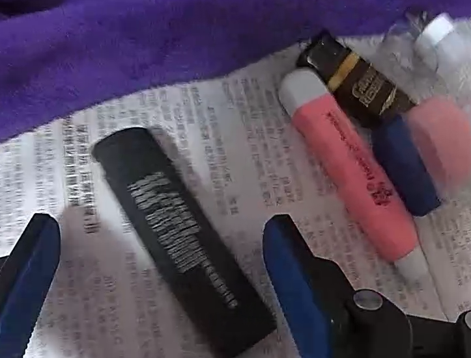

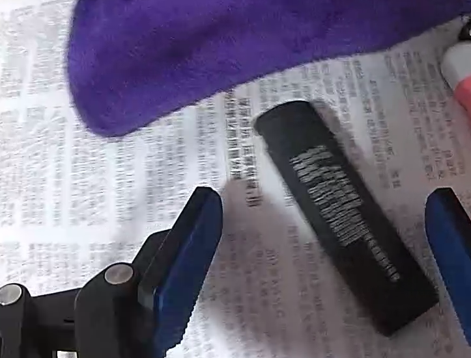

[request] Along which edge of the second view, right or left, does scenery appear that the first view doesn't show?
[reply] left
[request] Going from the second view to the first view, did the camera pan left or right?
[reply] right
